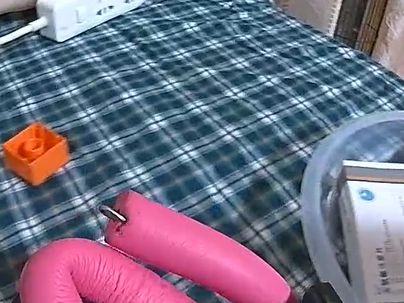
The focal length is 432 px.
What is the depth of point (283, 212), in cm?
26.1
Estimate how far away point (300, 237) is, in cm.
24.8
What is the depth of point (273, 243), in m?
0.245
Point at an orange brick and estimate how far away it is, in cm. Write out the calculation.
Location: (35, 154)
Edge pixels: (12, 171), (61, 135)
Span in the image = √((61 − 12)² + (171 − 135)²) = 61 px
Actual span ≈ 4.0 cm
Distance = focal length × actual span / span in the image = 432 × 4.0 / 61 = 28.3 cm
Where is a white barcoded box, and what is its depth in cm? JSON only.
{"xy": [401, 251], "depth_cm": 20.7}
